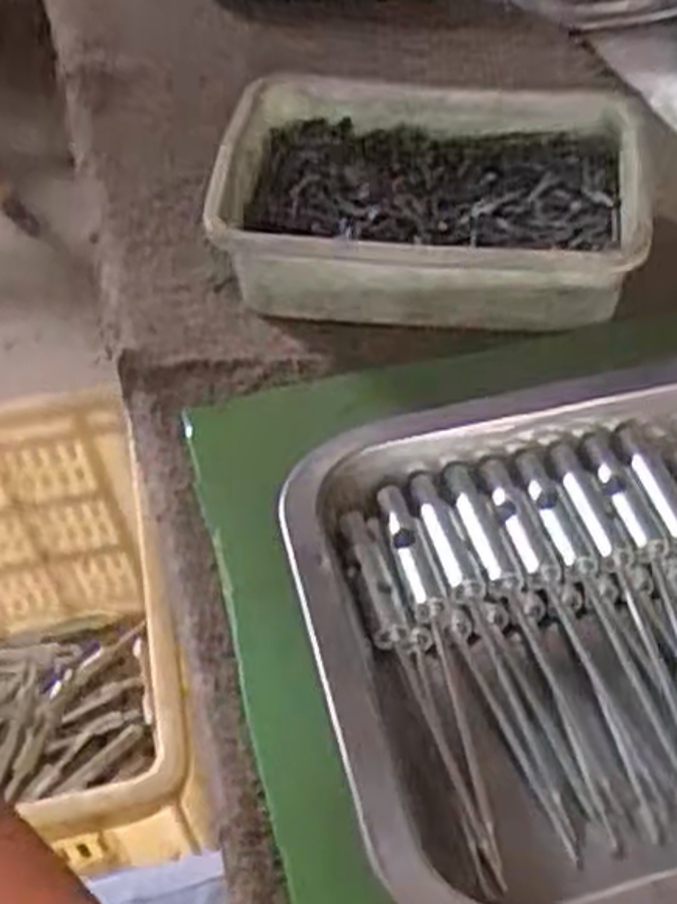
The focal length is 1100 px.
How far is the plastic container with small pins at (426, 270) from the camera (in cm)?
48.0
